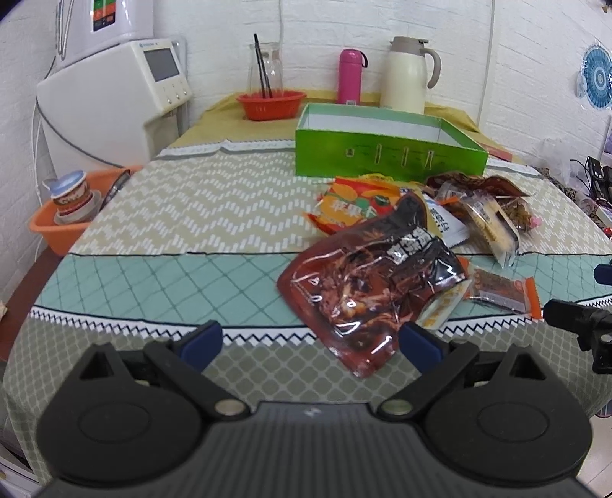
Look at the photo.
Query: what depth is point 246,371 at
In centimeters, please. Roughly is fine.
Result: 17 cm.
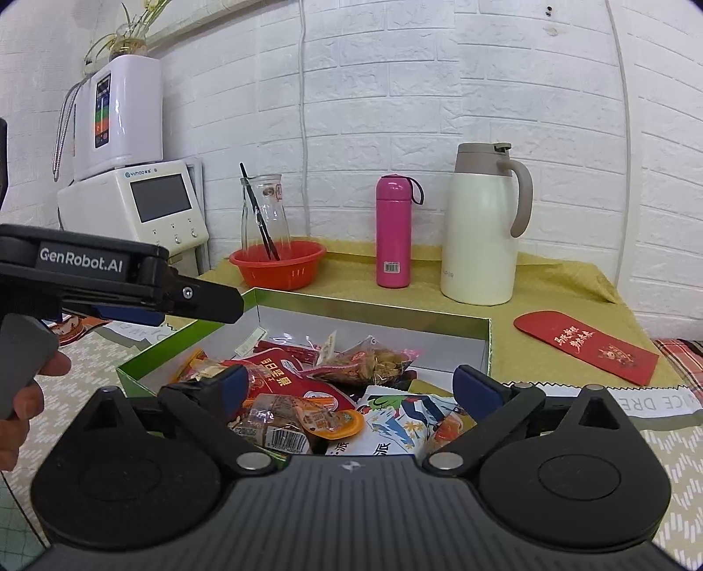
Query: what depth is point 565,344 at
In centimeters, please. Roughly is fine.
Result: 36 cm.
